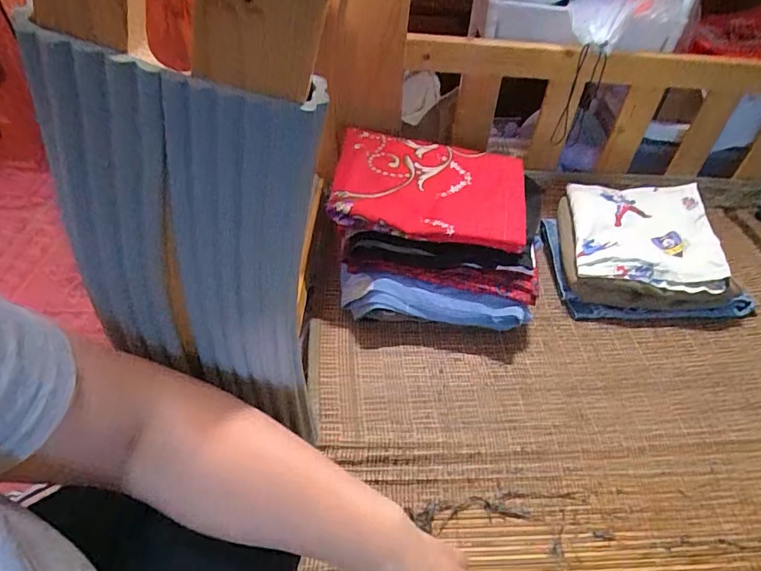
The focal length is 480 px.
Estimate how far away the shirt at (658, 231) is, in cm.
71.8
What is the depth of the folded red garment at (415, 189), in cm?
63.5
